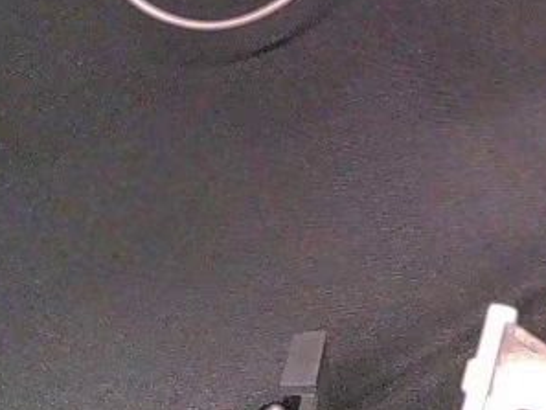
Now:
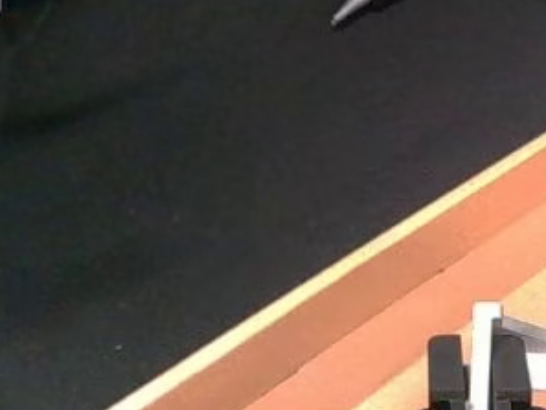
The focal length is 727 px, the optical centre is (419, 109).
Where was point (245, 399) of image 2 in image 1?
out of view
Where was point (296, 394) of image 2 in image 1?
out of view
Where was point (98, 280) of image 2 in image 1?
out of view
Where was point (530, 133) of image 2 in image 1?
out of view
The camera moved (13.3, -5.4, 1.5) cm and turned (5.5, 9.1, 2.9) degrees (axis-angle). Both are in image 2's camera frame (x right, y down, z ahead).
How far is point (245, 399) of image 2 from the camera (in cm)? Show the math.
In image 1: out of view, so can't triangulate
Depth by eye ≈ 23.1 cm
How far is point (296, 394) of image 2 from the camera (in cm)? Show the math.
In image 1: out of view, so can't triangulate
Depth by eye ≈ 23.8 cm
